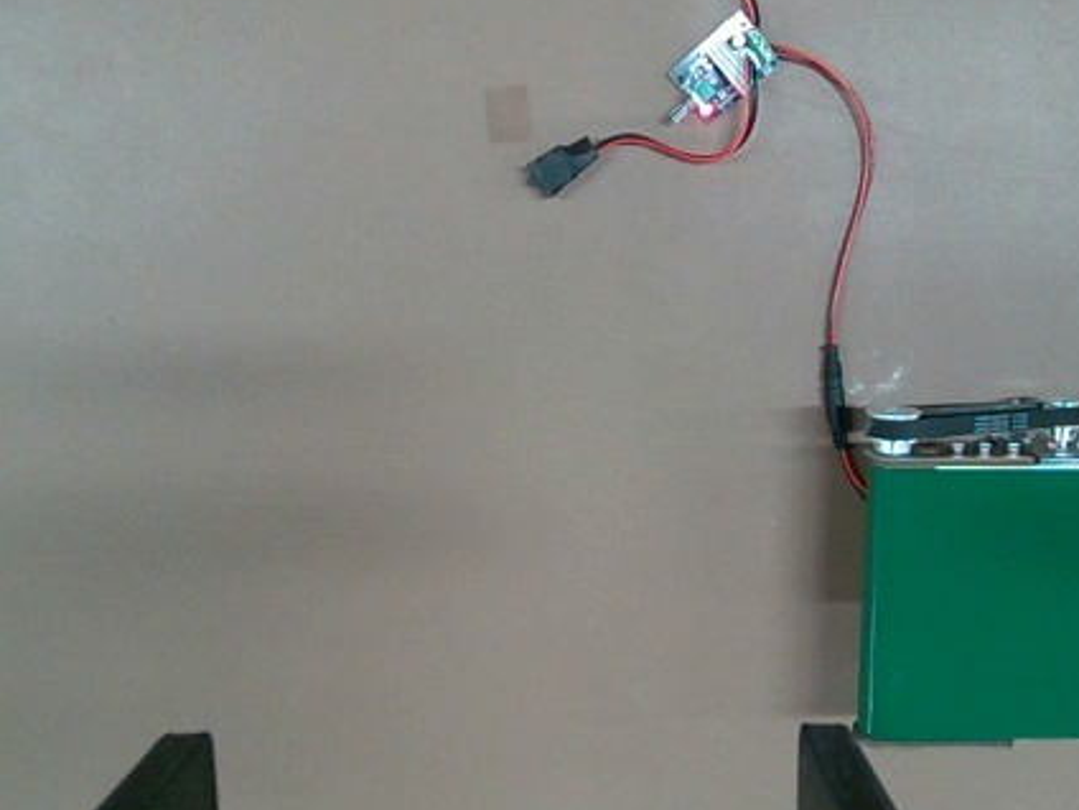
Operator: the small circuit board located at (734, 59) how wide
Robot: 3.6 cm.
Operator: How far into the scene is the small circuit board located at (734, 59), counting from the camera?
Robot: 52.3 cm.
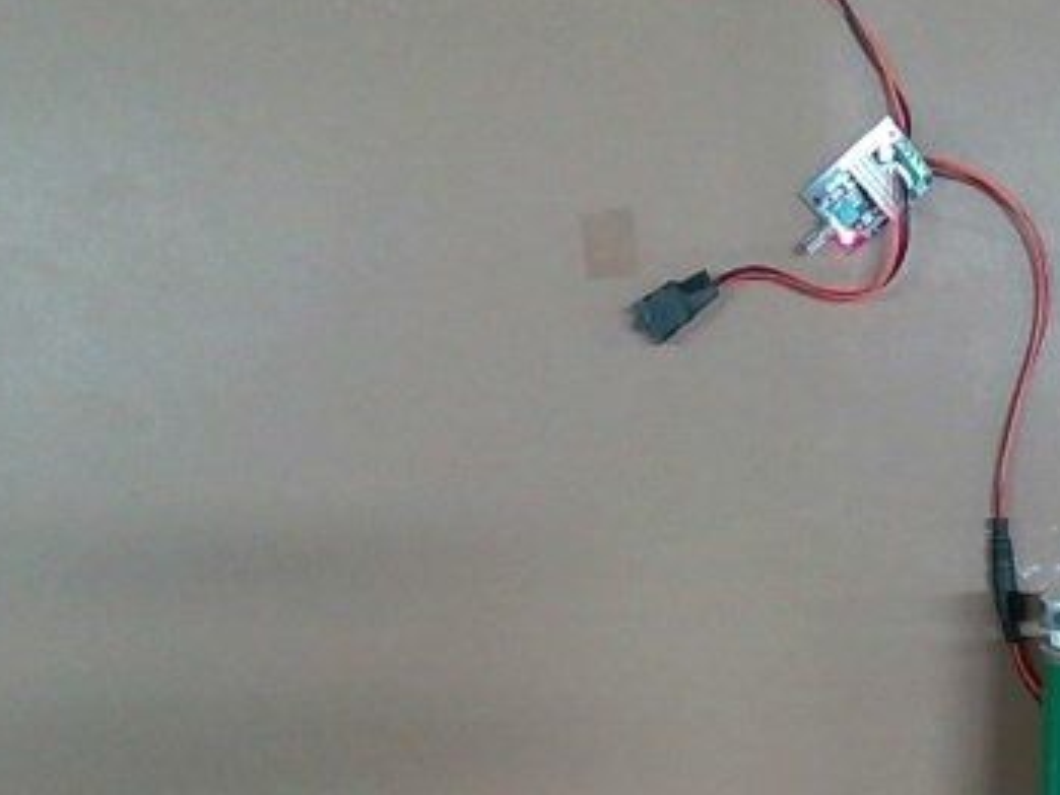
Operator: How far into the scene is the small circuit board located at (863, 190), counting from the camera?
Robot: 52.2 cm.
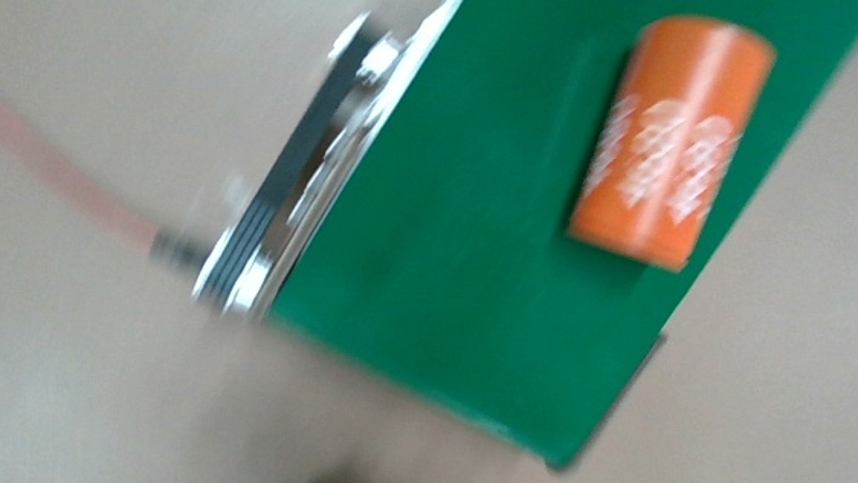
Operator: How far into the scene is the green tray located at (440, 274), counting from the camera?
Robot: 23.5 cm.
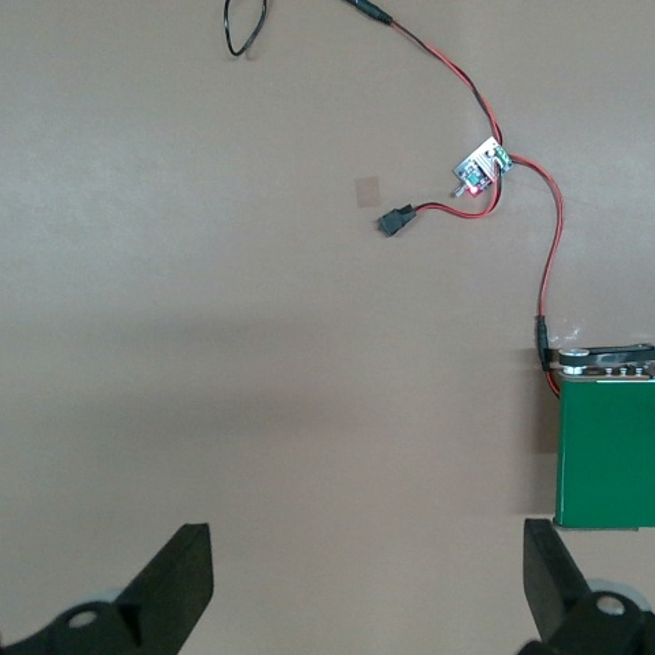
Operator: How far into the scene is the small circuit board located at (489, 160), counting from the camera?
Robot: 52.3 cm.
